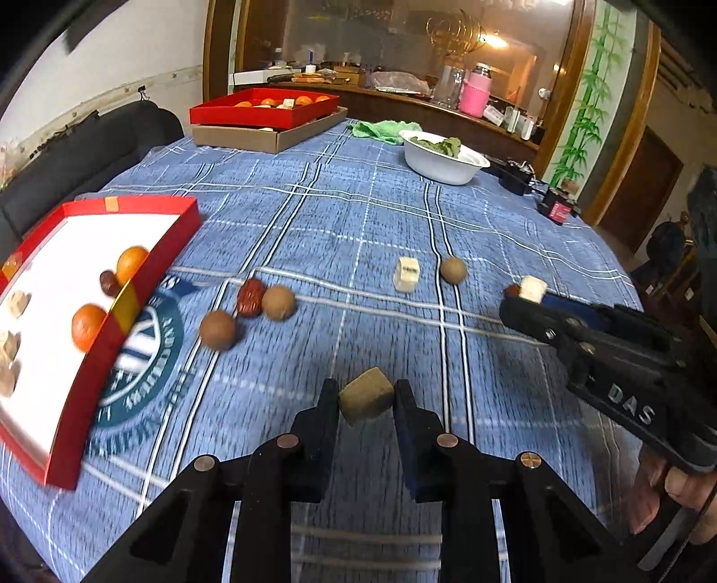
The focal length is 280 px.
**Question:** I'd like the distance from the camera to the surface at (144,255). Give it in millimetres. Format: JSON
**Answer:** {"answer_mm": 155}

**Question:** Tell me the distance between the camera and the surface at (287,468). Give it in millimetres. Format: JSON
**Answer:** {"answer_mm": 70}

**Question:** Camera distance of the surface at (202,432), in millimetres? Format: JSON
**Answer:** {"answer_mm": 119}

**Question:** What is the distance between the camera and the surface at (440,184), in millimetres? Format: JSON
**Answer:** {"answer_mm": 363}

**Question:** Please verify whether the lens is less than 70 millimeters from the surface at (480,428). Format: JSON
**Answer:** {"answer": false}

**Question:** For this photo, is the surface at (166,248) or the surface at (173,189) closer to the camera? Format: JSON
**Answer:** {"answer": "surface at (166,248)"}

